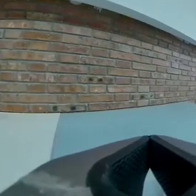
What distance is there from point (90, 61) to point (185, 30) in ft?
2.622

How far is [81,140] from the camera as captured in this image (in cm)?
44.4

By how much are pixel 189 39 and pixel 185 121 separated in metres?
0.775

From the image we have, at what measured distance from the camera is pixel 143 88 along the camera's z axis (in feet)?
2.568

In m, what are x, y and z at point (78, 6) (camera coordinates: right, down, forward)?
(-0.160, -0.523, 0.561)

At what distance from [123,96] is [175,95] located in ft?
1.809

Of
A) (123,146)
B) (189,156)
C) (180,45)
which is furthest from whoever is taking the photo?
(180,45)

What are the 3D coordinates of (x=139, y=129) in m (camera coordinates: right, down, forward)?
(0.186, 0.153, 0.501)

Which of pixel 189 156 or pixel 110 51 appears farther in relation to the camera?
pixel 110 51

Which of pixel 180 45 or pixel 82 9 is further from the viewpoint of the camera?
pixel 180 45

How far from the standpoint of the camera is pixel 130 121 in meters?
0.592

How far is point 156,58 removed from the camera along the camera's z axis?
0.744 meters

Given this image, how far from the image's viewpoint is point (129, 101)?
783 millimetres

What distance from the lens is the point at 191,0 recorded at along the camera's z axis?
523 millimetres

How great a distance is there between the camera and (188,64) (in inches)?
32.91

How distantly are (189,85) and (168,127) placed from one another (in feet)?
2.645

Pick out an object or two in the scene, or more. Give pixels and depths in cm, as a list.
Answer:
- brick wall (54, 57): 61.9 cm

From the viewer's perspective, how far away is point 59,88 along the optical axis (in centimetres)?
66.8
